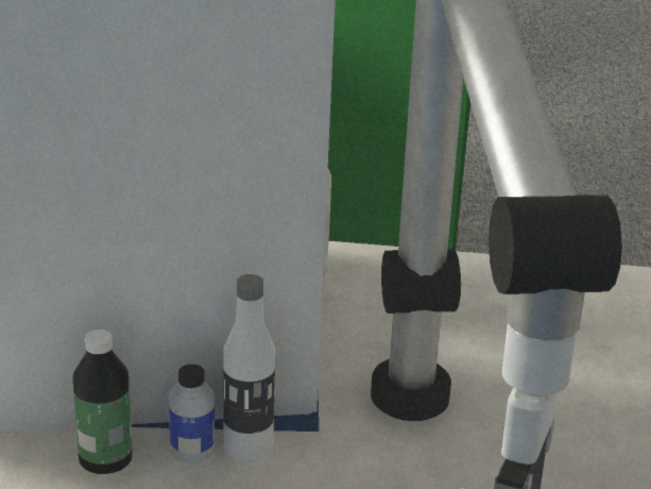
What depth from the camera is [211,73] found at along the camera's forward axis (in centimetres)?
134.1

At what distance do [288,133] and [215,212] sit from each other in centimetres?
12.4

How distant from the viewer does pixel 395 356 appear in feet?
5.156

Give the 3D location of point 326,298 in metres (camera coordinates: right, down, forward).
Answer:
(0.001, 0.077, 1.824)

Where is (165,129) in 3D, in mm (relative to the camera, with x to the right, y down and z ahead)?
(-173, -125, 1364)

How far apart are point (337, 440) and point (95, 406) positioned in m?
0.305

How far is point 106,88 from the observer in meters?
1.330

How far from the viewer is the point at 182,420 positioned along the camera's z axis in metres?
1.463

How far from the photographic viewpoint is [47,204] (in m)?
1.386

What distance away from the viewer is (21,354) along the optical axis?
147.7 centimetres

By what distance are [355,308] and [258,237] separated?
38.6 cm

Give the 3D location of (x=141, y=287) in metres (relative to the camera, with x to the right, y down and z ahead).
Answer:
(-0.212, 0.050, 1.457)

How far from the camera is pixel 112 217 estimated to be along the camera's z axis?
1.406 metres

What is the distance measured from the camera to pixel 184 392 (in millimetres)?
1455

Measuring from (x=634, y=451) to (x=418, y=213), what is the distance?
40.0 cm

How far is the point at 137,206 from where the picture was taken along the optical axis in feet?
4.609

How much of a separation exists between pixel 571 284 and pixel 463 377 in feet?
2.327
